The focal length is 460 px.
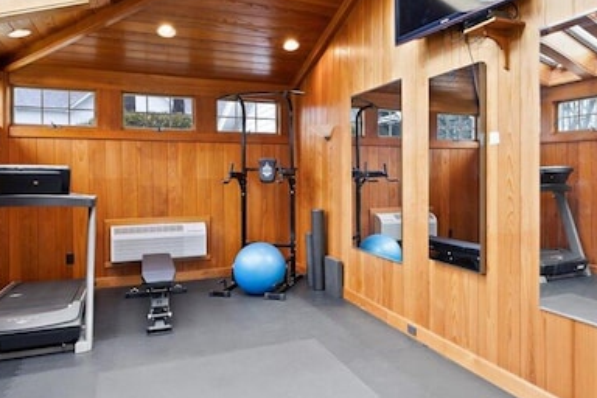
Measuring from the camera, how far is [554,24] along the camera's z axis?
2.29 metres

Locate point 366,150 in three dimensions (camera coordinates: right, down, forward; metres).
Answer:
(0.64, -0.46, 4.22)

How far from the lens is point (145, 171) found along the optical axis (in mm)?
5476

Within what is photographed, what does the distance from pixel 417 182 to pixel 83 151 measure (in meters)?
3.76

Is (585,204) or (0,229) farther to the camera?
(0,229)

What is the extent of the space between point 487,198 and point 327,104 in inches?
102

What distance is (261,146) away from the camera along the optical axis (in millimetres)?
5978

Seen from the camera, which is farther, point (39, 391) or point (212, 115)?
point (212, 115)

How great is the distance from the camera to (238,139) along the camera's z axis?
587 cm

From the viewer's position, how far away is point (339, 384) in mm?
2779

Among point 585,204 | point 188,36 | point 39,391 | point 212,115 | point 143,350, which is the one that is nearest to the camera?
point 585,204

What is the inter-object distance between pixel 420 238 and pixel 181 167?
10.7 ft

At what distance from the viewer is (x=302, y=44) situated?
16.6 ft

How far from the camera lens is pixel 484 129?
9.04 feet

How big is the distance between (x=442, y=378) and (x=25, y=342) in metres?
2.88

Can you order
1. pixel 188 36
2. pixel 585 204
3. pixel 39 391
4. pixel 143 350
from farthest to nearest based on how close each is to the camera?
pixel 188 36 → pixel 143 350 → pixel 39 391 → pixel 585 204

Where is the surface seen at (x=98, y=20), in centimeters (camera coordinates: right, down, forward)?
(-179, -161, 417)

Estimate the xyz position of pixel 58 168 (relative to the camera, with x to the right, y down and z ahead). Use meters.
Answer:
(-1.88, -0.25, 3.69)

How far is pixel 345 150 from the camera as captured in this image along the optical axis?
455 cm

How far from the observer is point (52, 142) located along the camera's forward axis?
5102mm

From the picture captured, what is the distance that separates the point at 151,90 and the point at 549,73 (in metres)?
4.42

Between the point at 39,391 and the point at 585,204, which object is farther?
the point at 39,391

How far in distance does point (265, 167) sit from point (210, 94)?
4.15ft
